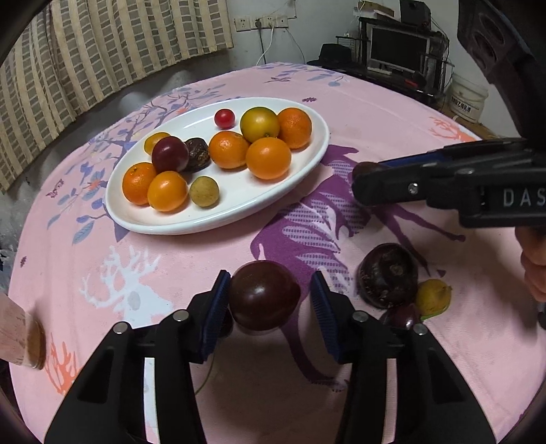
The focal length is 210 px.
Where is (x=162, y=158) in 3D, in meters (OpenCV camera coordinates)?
(-0.097, -0.060, 0.166)

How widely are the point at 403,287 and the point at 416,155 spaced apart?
8.7cm

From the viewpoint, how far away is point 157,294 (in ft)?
0.45

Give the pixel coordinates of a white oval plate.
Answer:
(307, 161)

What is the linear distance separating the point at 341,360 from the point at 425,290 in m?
0.08

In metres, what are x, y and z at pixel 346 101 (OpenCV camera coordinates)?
(0.136, -0.219, 0.309)

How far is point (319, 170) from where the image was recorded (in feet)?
0.66

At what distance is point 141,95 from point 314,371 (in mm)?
1136

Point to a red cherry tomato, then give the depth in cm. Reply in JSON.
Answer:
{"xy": [224, 118], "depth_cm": 26.0}

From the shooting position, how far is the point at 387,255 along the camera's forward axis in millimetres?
116

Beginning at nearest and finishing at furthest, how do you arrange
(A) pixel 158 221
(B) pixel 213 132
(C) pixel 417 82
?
(A) pixel 158 221 < (B) pixel 213 132 < (C) pixel 417 82

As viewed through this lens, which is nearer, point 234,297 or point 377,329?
point 377,329

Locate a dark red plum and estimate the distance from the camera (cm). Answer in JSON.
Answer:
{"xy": [263, 300], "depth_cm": 9.9}

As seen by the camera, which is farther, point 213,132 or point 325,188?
point 213,132

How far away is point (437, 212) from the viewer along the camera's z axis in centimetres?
15.2

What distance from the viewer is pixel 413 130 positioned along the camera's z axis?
0.24 metres

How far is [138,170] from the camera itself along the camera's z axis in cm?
17.1

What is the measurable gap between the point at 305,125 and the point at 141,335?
20.9 cm

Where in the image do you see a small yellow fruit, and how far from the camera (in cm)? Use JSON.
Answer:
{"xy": [432, 295], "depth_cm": 9.3}

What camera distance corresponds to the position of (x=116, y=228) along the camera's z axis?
18.4cm

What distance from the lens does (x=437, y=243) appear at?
0.440 feet
